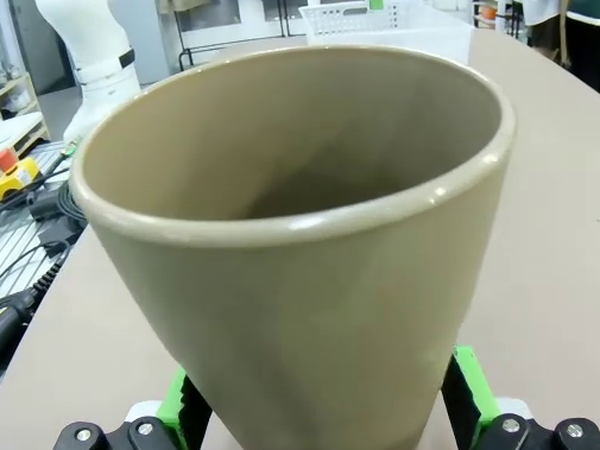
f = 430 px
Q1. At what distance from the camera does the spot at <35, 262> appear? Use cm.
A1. 55.3 cm

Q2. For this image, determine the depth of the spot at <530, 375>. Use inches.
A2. 7.3 in

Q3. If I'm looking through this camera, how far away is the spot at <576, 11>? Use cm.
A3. 126.4 cm

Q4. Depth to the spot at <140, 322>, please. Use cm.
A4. 25.2 cm

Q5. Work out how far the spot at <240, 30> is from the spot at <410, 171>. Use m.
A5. 4.018 m

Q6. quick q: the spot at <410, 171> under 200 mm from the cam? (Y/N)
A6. Y

